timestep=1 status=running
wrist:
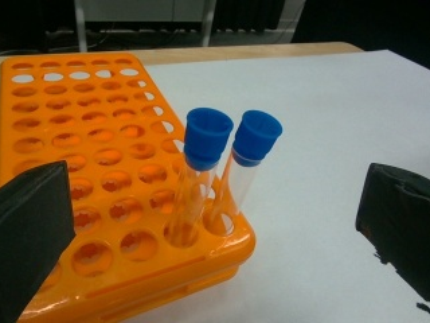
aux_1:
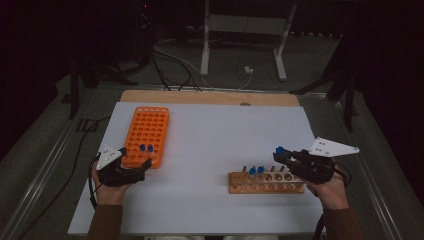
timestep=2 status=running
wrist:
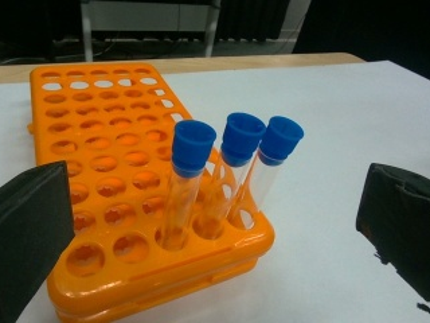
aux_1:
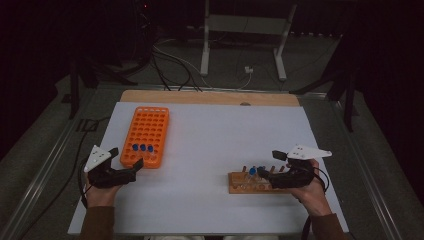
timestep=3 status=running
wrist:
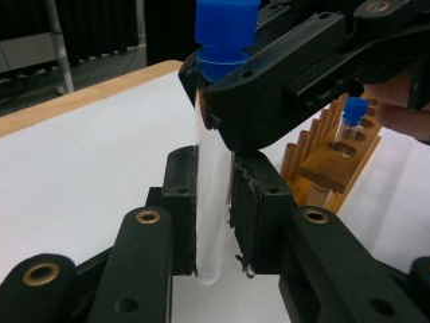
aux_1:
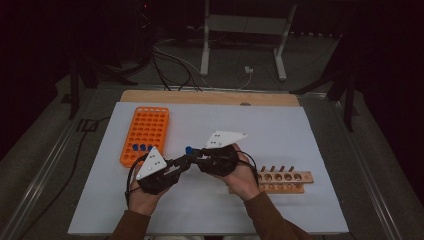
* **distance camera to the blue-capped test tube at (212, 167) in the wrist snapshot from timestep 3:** 3.2 inches
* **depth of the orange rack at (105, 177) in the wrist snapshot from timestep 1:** 6.7 inches
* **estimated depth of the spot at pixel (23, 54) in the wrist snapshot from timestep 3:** 58.9 inches
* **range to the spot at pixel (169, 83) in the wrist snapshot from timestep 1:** 14.3 inches
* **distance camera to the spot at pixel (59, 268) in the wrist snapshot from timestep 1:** 4.9 inches
